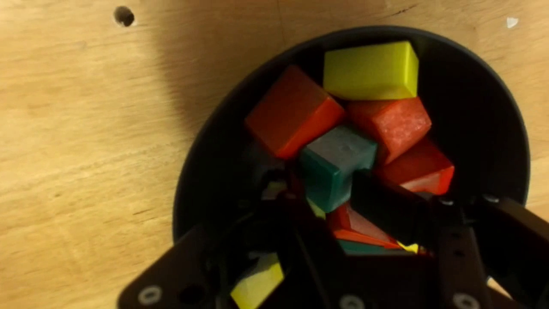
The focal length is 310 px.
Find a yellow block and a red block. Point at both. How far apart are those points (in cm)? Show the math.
Yellow block: pixel (371, 73), depth ≈ 13.3 cm
Red block: pixel (296, 113), depth ≈ 14.6 cm
Offset across the image ≈ 3.5 cm
Depth offset = 14.6 - 13.3 = 1.3 cm
Straight-line distance = sqrt(offset across the image^2 + depth offset^2) = sqrt(3.5^2 + 1.3^2) = 3.7 cm
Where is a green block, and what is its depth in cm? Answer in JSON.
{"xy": [336, 150], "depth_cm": 14.7}
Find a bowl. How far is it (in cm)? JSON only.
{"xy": [484, 120], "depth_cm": 15.2}
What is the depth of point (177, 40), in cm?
16.9
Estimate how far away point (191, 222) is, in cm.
14.7
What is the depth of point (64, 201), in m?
0.187
